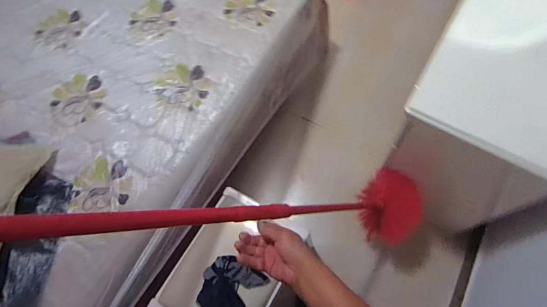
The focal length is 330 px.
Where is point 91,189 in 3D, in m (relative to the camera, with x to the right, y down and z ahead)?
(-0.552, 0.107, 1.087)

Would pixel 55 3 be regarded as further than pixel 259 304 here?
Yes

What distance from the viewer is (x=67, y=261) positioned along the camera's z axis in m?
0.991

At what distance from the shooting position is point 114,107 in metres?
1.197

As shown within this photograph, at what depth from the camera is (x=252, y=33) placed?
1228 millimetres

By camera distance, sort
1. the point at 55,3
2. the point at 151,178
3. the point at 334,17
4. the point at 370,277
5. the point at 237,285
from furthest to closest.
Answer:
the point at 334,17 → the point at 55,3 → the point at 370,277 → the point at 151,178 → the point at 237,285

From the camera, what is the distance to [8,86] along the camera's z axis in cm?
130.1

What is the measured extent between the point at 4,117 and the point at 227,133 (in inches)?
31.92

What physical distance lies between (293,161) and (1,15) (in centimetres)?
134.9

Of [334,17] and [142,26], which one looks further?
[334,17]

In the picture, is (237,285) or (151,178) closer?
(237,285)

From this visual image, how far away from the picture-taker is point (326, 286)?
1.575 feet

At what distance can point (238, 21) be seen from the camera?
126.2cm

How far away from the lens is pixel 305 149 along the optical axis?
1.601 metres

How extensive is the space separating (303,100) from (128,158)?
814 mm

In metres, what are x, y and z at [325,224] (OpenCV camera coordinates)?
(0.230, 0.305, 1.426)

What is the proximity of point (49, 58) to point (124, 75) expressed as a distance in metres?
0.333

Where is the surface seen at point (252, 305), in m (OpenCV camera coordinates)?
(-0.054, 0.424, 0.956)

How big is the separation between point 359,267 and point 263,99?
2.475 ft

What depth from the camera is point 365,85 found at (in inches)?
85.03

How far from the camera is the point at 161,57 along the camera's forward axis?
125.8cm

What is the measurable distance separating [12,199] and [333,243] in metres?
1.068

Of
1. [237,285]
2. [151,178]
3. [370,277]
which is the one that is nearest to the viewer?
[237,285]
